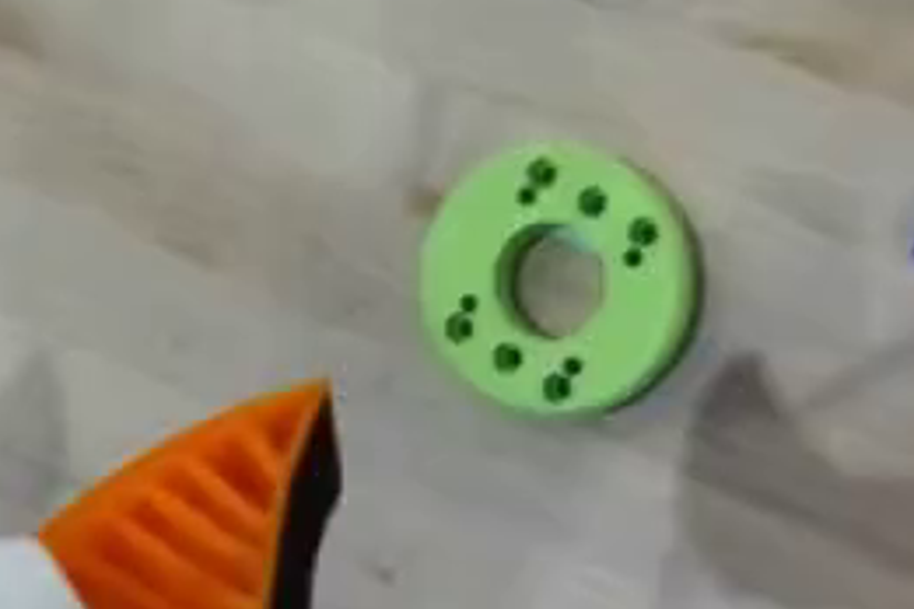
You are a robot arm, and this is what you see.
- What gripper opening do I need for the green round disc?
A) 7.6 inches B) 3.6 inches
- B)
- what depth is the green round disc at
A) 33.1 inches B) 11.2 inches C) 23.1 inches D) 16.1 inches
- D)
